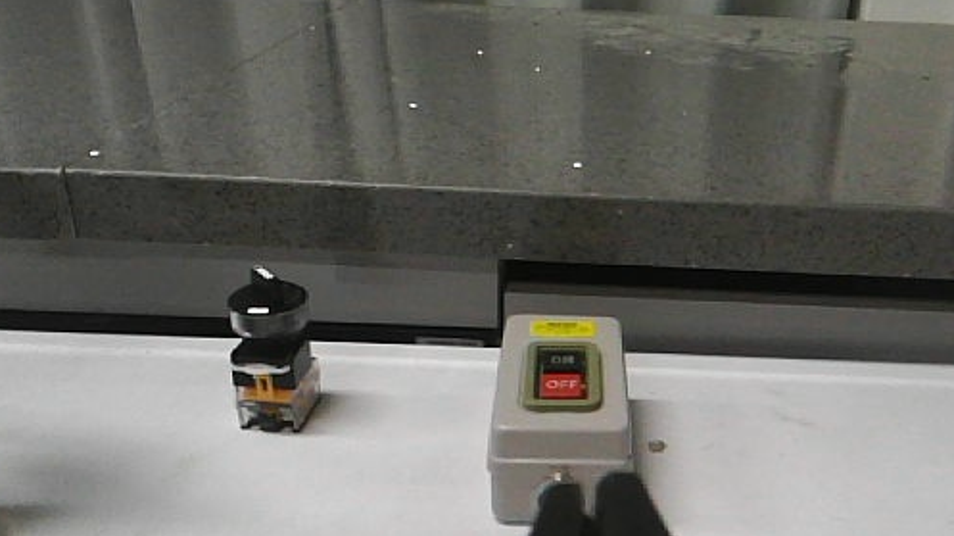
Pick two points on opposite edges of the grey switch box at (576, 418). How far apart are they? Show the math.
True size: about 5.5 cm
Edges: (494, 418), (628, 418)
Apparent size = 628 - 494 = 134 px
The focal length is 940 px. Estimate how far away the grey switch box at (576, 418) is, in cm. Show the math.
Depth = focal length * true size / apparent size = 940 * 5.5 / 134 = 38.6 cm
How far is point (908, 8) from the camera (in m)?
1.077
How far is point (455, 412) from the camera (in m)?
0.477
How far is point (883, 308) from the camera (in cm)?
53.2
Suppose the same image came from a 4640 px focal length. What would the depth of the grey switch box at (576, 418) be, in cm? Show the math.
Depth = focal length * true size / apparent size = 4640 * 5.5 / 134 = 190.4 cm
